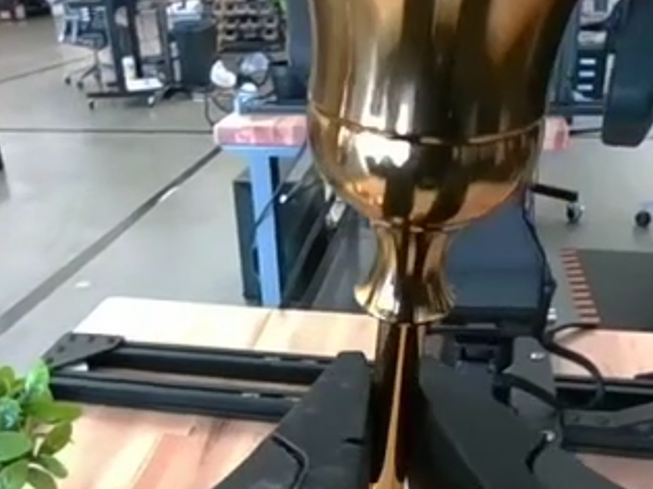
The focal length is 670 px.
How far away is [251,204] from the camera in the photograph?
2.146 m

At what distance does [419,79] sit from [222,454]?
47.5 cm

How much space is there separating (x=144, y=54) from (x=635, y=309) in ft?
12.575

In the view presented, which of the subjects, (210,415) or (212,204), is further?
(212,204)

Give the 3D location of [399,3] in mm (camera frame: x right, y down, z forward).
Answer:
(7, -24, 69)

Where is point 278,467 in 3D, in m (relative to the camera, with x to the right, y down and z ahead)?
(-0.005, 0.023, 0.068)

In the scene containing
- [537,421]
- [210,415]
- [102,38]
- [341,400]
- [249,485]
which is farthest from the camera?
[102,38]

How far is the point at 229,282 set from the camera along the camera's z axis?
8.637ft

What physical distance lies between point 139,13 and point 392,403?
17.015 feet

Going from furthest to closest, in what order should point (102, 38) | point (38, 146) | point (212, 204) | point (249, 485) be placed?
point (102, 38)
point (38, 146)
point (212, 204)
point (249, 485)

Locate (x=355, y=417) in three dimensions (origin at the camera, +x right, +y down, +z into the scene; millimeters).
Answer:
(3, 21, 80)

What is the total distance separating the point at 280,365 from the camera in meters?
0.587

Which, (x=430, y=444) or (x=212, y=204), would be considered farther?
(x=212, y=204)

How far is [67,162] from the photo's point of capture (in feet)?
13.712

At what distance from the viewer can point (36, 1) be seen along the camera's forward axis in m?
5.518

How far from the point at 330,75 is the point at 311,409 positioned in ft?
0.133

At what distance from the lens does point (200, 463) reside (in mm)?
494

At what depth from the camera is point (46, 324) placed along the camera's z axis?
2392 millimetres

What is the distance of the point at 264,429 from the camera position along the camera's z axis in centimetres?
52.8

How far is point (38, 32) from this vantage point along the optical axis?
567.6cm

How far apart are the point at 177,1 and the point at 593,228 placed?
303.9 centimetres

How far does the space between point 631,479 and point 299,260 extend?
199.0cm

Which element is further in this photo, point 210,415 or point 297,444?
point 210,415
